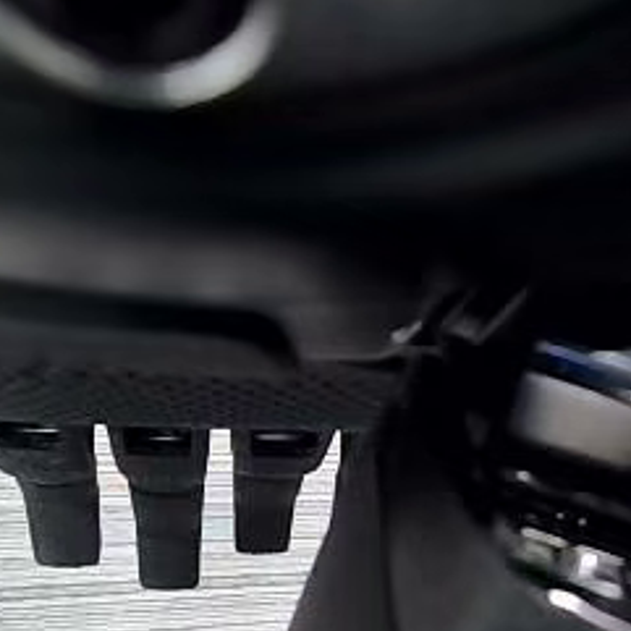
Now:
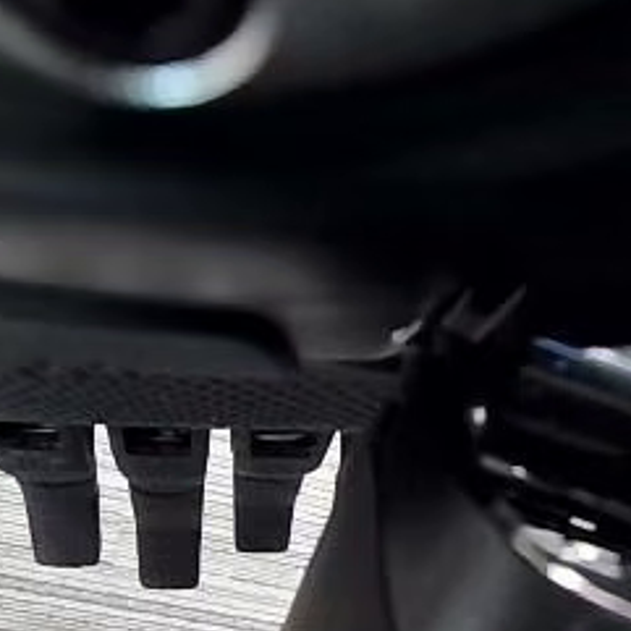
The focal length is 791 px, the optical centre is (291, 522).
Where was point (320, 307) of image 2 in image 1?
on the gripper
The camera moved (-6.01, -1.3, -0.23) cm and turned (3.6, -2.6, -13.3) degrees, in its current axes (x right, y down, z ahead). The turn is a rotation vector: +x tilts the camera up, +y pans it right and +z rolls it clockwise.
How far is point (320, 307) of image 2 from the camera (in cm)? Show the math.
Match in image 1: it moves with the camera, so can't triangulate
Depth by eye ≈ 6.4 cm
